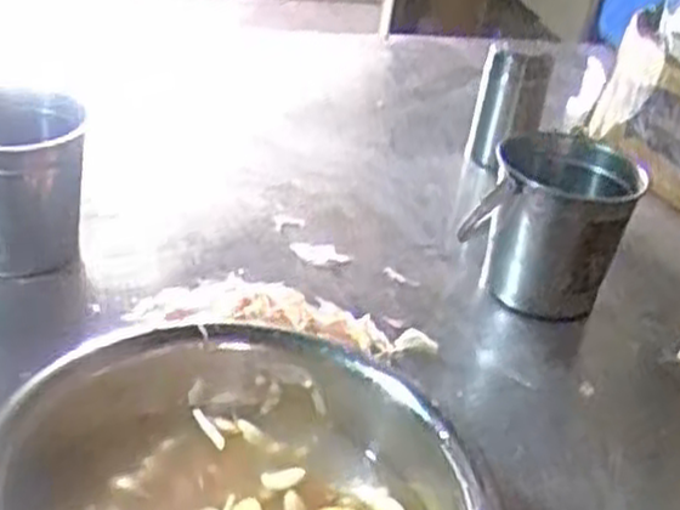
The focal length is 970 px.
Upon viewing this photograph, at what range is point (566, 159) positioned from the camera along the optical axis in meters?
0.91

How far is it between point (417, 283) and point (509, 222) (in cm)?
10.7

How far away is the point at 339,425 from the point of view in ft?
2.11

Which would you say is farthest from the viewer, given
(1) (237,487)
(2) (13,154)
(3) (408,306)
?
(3) (408,306)

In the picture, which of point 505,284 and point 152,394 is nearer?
point 152,394

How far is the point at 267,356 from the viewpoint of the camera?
0.66 metres

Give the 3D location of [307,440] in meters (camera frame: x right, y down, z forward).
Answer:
(-0.022, 0.124, 0.651)

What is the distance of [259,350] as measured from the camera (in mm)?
656

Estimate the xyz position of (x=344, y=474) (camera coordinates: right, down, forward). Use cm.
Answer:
(0.3, 14.2, 62.7)

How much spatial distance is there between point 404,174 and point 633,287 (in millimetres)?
291

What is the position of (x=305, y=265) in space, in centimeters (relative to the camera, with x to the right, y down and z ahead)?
(-3.4, 1.0, 94.3)

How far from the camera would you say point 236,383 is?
2.190ft

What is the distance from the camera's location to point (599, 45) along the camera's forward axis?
1.55 m

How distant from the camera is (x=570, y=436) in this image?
2.499 ft

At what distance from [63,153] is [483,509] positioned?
1.512 feet

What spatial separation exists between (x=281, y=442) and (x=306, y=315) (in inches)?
7.12

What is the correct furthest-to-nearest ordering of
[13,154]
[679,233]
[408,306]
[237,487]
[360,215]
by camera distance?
[679,233] > [360,215] > [408,306] > [13,154] > [237,487]

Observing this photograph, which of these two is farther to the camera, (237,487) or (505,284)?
(505,284)

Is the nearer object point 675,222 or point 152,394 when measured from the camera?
point 152,394

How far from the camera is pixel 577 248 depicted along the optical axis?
861mm

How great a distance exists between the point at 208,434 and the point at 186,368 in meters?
0.05

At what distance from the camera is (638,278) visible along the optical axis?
111.4 centimetres

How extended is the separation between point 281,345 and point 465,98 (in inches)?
25.72
